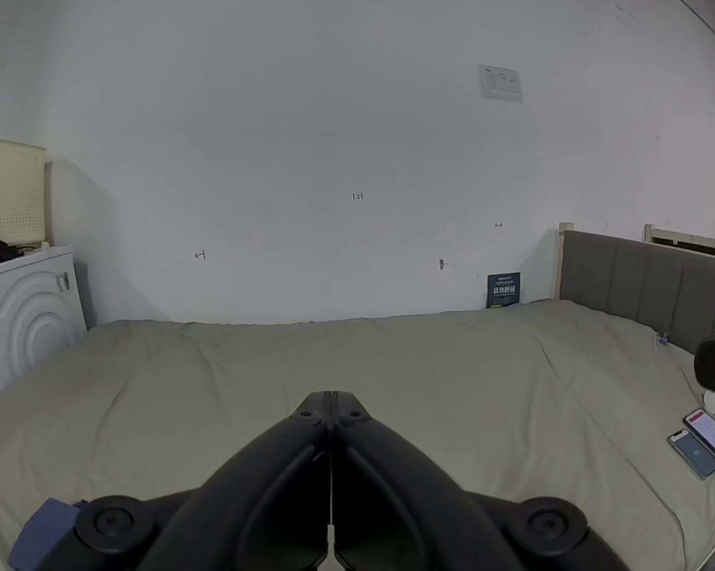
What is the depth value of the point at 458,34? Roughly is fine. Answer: around 103 cm
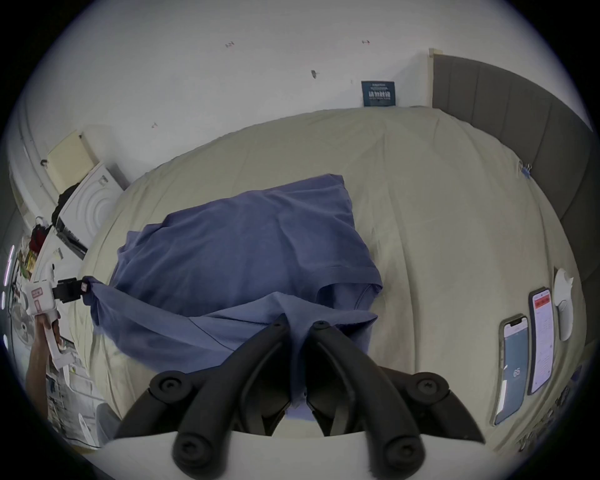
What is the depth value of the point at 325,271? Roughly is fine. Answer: around 18 cm
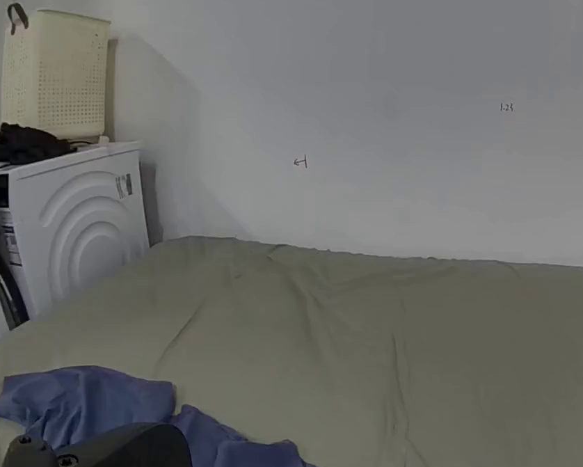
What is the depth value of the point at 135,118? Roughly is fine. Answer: around 154 cm
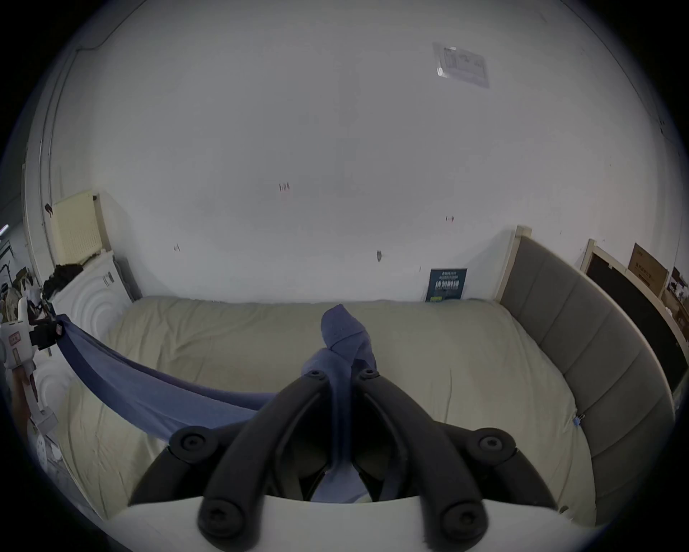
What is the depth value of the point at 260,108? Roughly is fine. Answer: around 52 cm
